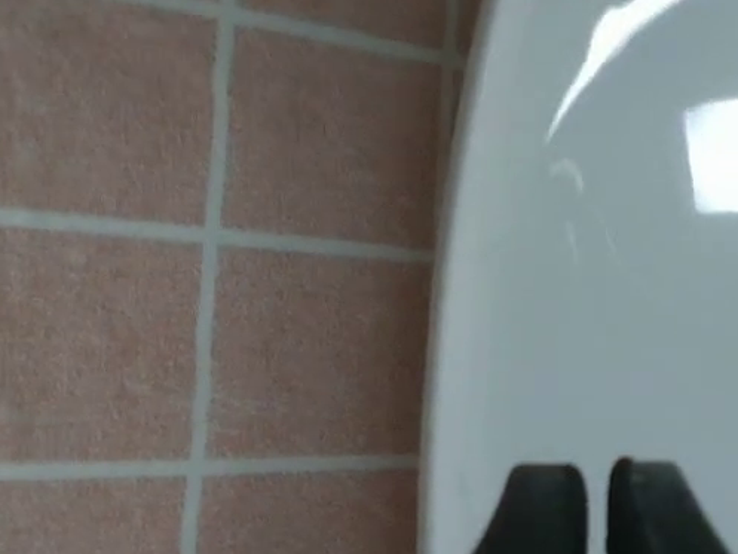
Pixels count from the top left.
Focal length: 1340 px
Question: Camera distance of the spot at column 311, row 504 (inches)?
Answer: Approximately 10.0 inches.

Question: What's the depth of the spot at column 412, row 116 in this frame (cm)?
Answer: Approximately 26.6 centimeters.

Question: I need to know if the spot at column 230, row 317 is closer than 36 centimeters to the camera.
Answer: Yes.

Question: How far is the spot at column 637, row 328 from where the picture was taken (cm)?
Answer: Looks like 29.1 centimeters.

